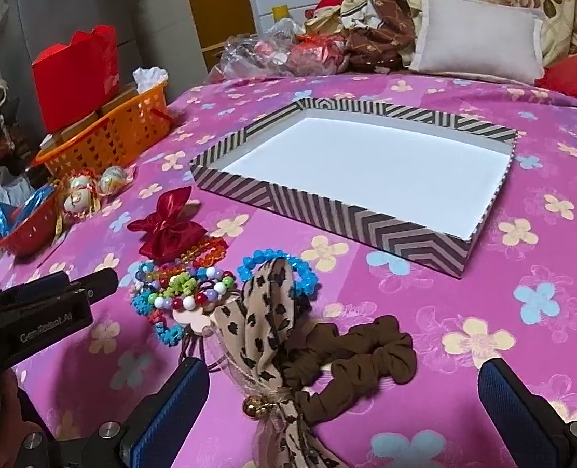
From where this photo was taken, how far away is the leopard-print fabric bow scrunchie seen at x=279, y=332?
Approximately 6.3 in.
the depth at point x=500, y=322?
6.6 in from the camera.
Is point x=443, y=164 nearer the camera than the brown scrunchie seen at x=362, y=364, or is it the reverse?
Looks like the brown scrunchie seen at x=362, y=364.
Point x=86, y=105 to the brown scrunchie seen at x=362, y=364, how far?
About 25.4 in, straight-line.
